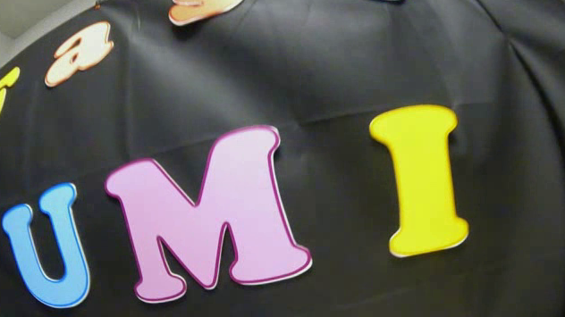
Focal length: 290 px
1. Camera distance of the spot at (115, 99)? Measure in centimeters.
It's 52.4 centimeters away.
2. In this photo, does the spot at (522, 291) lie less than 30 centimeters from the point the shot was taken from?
no
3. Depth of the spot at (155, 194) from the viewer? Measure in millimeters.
Estimated at 483 millimeters.
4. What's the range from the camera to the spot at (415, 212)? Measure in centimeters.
It's roughly 47.9 centimeters from the lens.
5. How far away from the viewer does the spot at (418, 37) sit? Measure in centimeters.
Somewhere near 52.6 centimeters.
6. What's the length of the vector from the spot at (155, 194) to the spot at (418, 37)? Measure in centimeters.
Approximately 64.4 centimeters.
